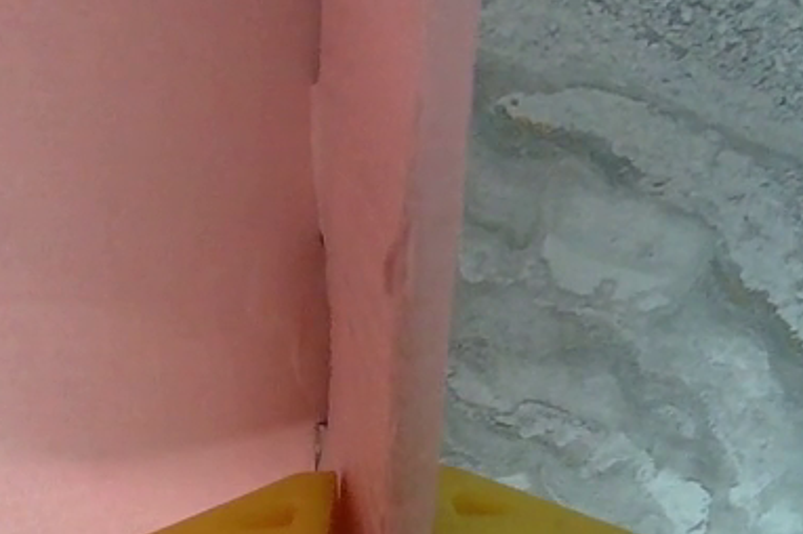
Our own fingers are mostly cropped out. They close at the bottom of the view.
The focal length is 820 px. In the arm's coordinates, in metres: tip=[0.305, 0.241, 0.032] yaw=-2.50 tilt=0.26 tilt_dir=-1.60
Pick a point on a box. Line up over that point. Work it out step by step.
Box: pixel (7, 156)
Where the gripper would land: (375, 509)
Offset right in the picture: about -0.038 m
Offset up in the picture: about 0.041 m
Picture right, in the arm's axes = (cos(yaw), sin(yaw)) = (cos(-2.50), sin(-2.50)) = (-0.801, -0.598)
Picture up, in the arm's axes = (-sin(yaw), cos(yaw)) = (0.598, -0.801)
Move = offset right * picture right + offset up * picture up = -0.038 * (-0.801, -0.598) + 0.041 * (0.598, -0.801) = (0.055, -0.010) m
New position = tip + move = (0.305, 0.241) + (0.055, -0.010) = (0.360, 0.231) m
Length of the move = sqrt(0.055^2 + (-0.010)^2) = 0.056 m
Lined up before moving (within 0.02 m)? 0.056 >= 0.02, so no
